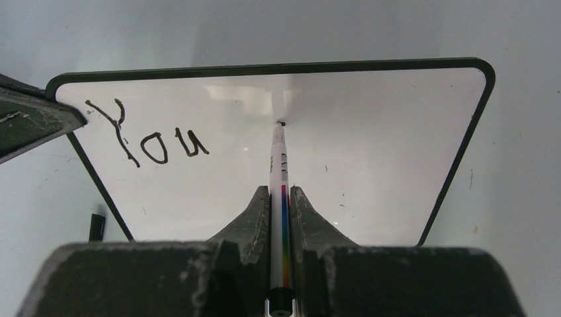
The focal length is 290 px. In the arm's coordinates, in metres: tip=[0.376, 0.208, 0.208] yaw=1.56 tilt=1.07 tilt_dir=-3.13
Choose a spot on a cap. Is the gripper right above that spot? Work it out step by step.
Cap: pixel (96, 226)
Where the gripper would land: (281, 192)
Error right in the picture ≈ -0.228 m
Error up in the picture ≈ -0.026 m
Picture right, in the arm's axes = (cos(yaw), sin(yaw)) = (cos(1.56), sin(1.56)) = (0.011, 1.000)
Picture up, in the arm's axes = (-sin(yaw), cos(yaw)) = (-1.000, 0.011)
Move = error right · picture right + error up · picture up = -0.228 · (0.011, 1.000) + (-0.026) · (-1.000, 0.011) = (0.023, -0.228) m
Goal = tip + move = (0.376, 0.208) + (0.023, -0.228) = (0.399, -0.020) m
Distance to move = √(0.023² + (-0.228)²) = 0.229 m
Lined up (within 0.02 m)? 0.229 ≥ 0.02, so no
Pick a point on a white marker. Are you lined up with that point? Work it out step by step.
White marker: pixel (278, 159)
Where the gripper would land: (281, 192)
Error right in the picture ≈ -0.002 m
Error up in the picture ≈ 0.020 m
Picture right, in the arm's axes = (cos(yaw), sin(yaw)) = (cos(1.56), sin(1.56)) = (0.011, 1.000)
Picture up, in the arm's axes = (-sin(yaw), cos(yaw)) = (-1.000, 0.011)
Move = error right · picture right + error up · picture up = -0.002 · (0.011, 1.000) + 0.020 · (-1.000, 0.011) = (-0.020, -0.002) m
Goal = tip + move = (0.376, 0.208) + (-0.020, -0.002) = (0.356, 0.206) m
Distance to move = √((-0.020)² + (-0.002)²) = 0.02010 m
Lined up (within 0.02 m)? 0.02010 ≥ 0.02, so no
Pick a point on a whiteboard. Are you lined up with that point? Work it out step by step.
Whiteboard: pixel (370, 152)
Where the gripper would land: (281, 192)
Error right in the picture ≈ 0.065 m
Error up in the picture ≈ 0.035 m
Picture right, in the arm's axes = (cos(yaw), sin(yaw)) = (cos(1.56), sin(1.56)) = (0.011, 1.000)
Picture up, in the arm's axes = (-sin(yaw), cos(yaw)) = (-1.000, 0.011)
Move = error right · picture right + error up · picture up = 0.065 · (0.011, 1.000) + 0.035 · (-1.000, 0.011) = (-0.034, 0.065) m
Goal = tip + move = (0.376, 0.208) + (-0.034, 0.065) = (0.342, 0.273) m
Distance to move = √((-0.034)² + 0.065²) = 0.073 m
Lined up (within 0.02 m)? 0.073 ≥ 0.02, so no
